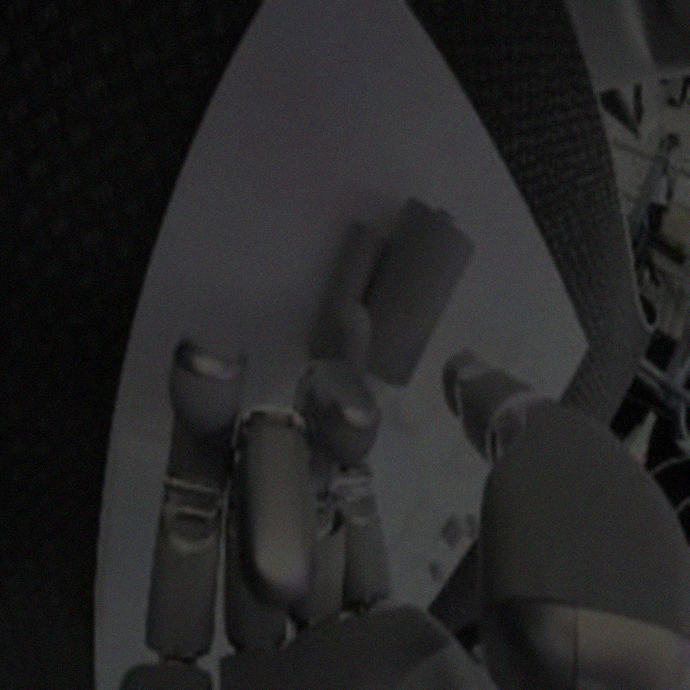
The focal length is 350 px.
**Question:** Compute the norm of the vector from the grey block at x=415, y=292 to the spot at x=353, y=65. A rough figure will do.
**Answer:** approx. 7cm

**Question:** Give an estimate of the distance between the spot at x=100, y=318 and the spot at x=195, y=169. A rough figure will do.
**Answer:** approx. 5cm

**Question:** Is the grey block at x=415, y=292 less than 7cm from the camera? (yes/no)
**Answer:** no

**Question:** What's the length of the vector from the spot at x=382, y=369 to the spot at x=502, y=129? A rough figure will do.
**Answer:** approx. 12cm

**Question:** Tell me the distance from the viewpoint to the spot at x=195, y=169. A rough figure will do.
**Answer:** approx. 11cm

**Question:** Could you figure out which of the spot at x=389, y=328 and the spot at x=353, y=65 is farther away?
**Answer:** the spot at x=389, y=328

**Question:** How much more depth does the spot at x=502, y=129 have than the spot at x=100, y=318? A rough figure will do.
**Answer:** approx. 5cm

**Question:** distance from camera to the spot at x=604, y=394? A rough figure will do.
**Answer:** approx. 44cm

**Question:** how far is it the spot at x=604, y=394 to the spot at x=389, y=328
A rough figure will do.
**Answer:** approx. 49cm

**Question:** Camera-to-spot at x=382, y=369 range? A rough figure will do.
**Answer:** approx. 15cm

